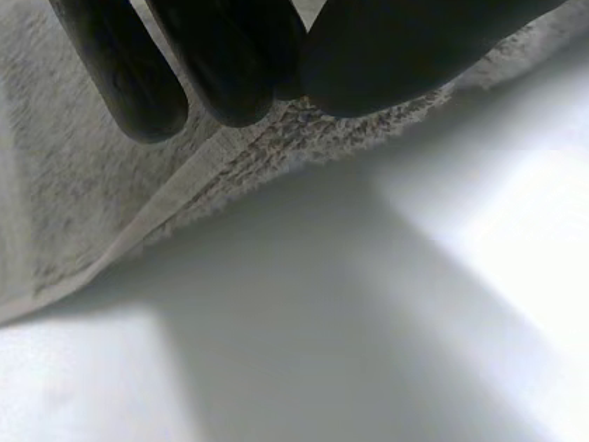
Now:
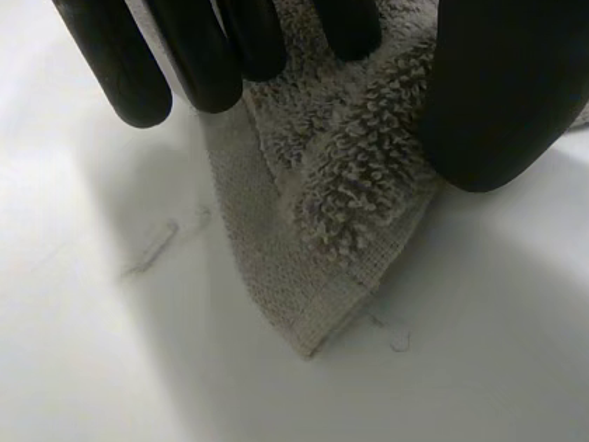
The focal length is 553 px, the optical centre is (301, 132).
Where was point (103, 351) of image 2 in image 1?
out of view
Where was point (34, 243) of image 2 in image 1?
out of view
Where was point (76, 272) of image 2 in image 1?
out of view
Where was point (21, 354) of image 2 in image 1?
out of view
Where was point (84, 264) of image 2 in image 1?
out of view
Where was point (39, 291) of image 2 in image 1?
out of view
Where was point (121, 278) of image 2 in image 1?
out of view
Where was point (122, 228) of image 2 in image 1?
out of view
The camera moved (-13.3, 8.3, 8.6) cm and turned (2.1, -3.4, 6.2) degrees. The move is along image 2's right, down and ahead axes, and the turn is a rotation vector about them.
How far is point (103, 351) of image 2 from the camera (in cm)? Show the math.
Match in image 1: out of view, so can't triangulate
Estimated depth ≈ 12.1 cm
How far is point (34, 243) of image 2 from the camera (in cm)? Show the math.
Match in image 1: out of view, so can't triangulate
Estimated depth ≈ 16.2 cm
